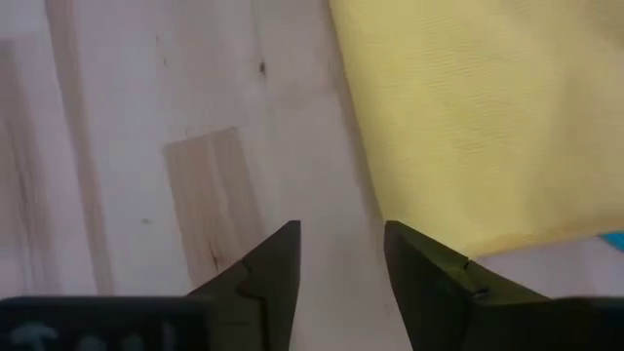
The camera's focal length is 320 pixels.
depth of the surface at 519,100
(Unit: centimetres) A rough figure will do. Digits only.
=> 15
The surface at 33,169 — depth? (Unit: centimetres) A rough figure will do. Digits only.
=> 15
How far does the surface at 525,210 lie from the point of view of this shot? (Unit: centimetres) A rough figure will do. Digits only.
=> 15
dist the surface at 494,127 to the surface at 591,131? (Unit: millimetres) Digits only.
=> 45
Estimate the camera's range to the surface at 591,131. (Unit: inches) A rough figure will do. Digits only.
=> 6
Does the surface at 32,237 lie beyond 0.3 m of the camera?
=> no
